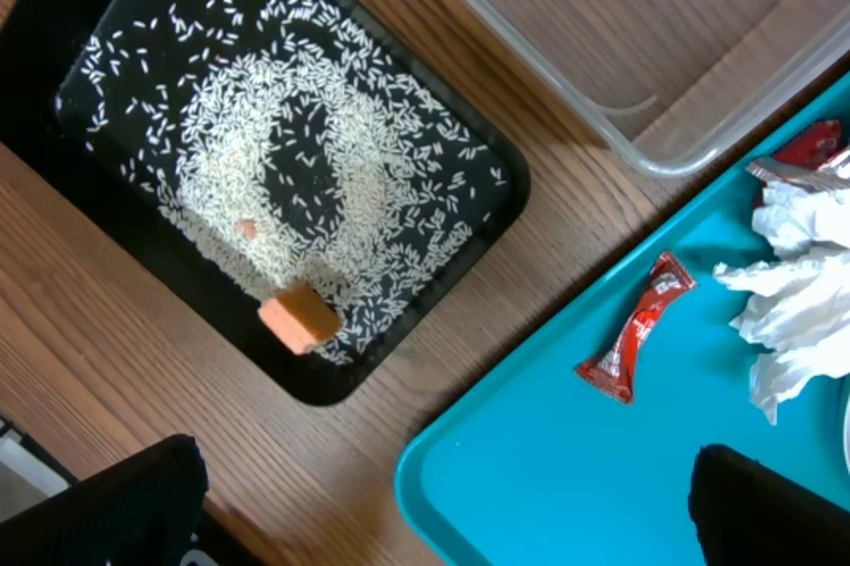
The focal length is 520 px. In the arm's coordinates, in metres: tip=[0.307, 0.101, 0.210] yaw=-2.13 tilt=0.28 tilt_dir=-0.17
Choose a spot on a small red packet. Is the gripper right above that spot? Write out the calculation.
Small red packet: at (608, 373)
Where the gripper would land: (486, 266)
Error right in the image: about 0.071 m
Error up in the image: about -0.055 m
Image right, in the arm's axes = (cos(yaw), sin(yaw)) = (cos(-2.13), sin(-2.13)) = (-0.531, -0.848)
Image up, in the arm's axes = (-sin(yaw), cos(yaw)) = (0.848, -0.531)
Move = error right * image right + error up * image up = 0.071 * (-0.531, -0.848) + (-0.055) * (0.848, -0.531) = (-0.084, -0.031) m
Target = tip + move = (0.307, 0.101) + (-0.084, -0.031) = (0.223, 0.070) m
Length of the move = sqrt((-0.084)^2 + (-0.031)^2) = 0.090 m
Lined up (within 0.02 m)? 0.090 >= 0.02, so no
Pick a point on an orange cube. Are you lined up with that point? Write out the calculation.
Orange cube: at (297, 314)
Where the gripper would land: (486, 266)
Error right in the image: about -0.104 m
Error up in the image: about -0.024 m
Image right, in the arm's axes = (cos(yaw), sin(yaw)) = (cos(-2.13), sin(-2.13)) = (-0.531, -0.848)
Image up, in the arm's axes = (-sin(yaw), cos(yaw)) = (0.848, -0.531)
Move = error right * image right + error up * image up = -0.104 * (-0.531, -0.848) + (-0.024) * (0.848, -0.531) = (0.035, 0.101) m
Target = tip + move = (0.307, 0.101) + (0.035, 0.101) = (0.342, 0.202) m
Length of the move = sqrt(0.035^2 + 0.101^2) = 0.107 m
Lined up (within 0.02 m)? 0.107 >= 0.02, so no
